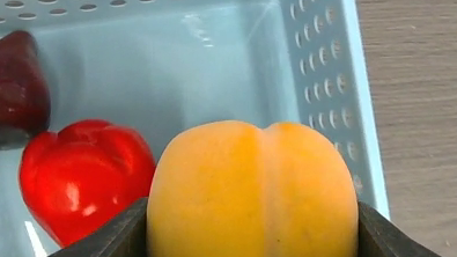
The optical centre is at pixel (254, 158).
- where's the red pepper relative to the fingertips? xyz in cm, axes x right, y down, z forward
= [-7.1, -1.0, 4.2]
